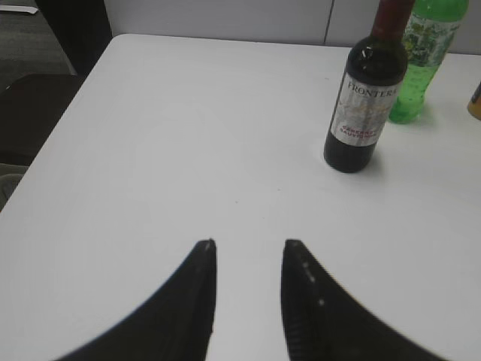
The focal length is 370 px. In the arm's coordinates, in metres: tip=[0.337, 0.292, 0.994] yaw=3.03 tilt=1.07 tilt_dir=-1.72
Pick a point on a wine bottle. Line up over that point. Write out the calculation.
Wine bottle: at (366, 98)
Where the gripper would land: below the image
Gap right in the image ~ 0.129 m
Gap up in the image ~ 0.244 m
Image right, in the arm's axes = (cos(yaw), sin(yaw)) = (cos(3.03), sin(3.03)) = (-0.994, 0.111)
Image up, in the arm's axes = (-sin(yaw), cos(yaw)) = (-0.111, -0.994)
Move = gap right * image right + gap up * image up = 0.129 * (-0.994, 0.111) + 0.244 * (-0.111, -0.994) = (-0.155, -0.228) m
Goal = tip + move = (0.337, 0.292) + (-0.155, -0.228) = (0.182, 0.064) m
Length of the move = sqrt((-0.155)**2 + (-0.228)**2) = 0.276 m
Lined up already (within 0.02 m)? 0.276 >= 0.02, so no
